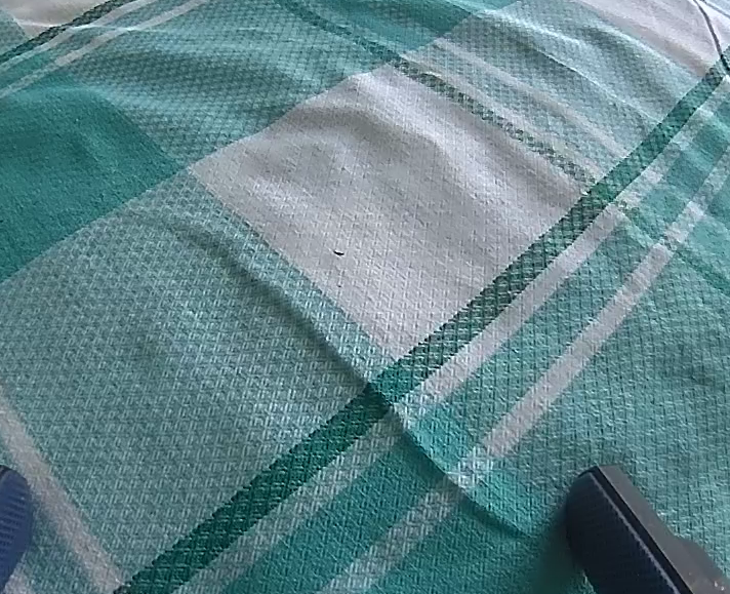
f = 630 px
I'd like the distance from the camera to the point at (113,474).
Approximately 4.3 inches.
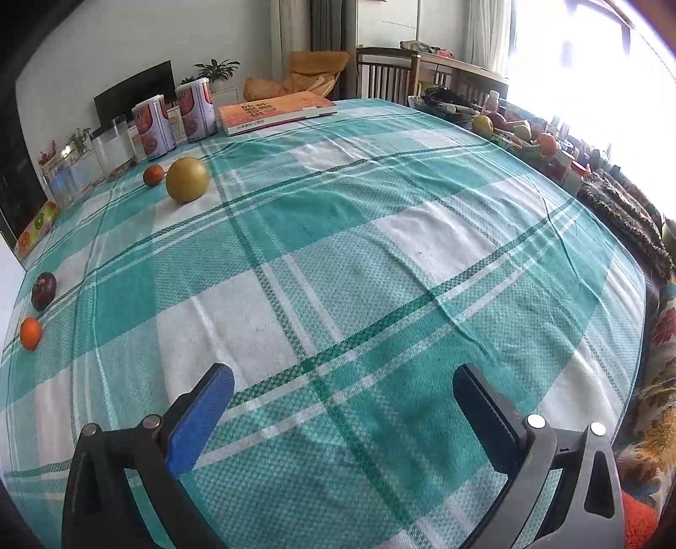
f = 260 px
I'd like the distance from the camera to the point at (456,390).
Approximately 4.1 inches.
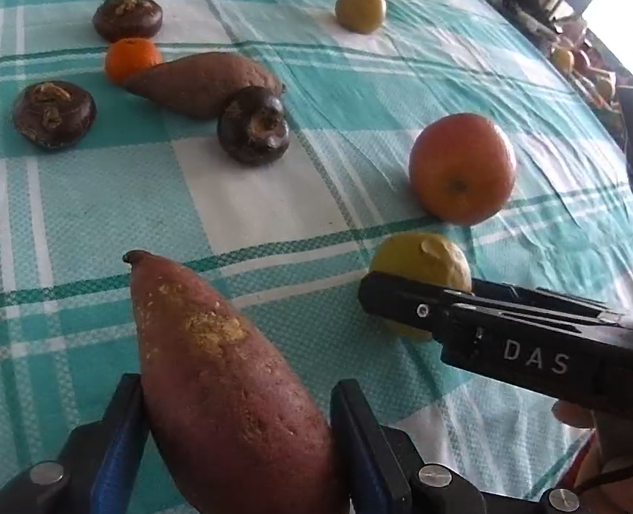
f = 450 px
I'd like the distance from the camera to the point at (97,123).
Approximately 8.6 inches.
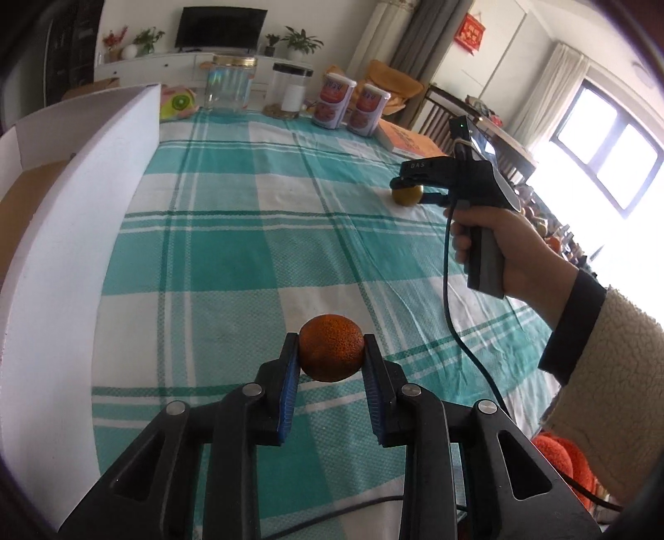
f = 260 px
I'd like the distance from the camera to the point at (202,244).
Approximately 8.5 inches.
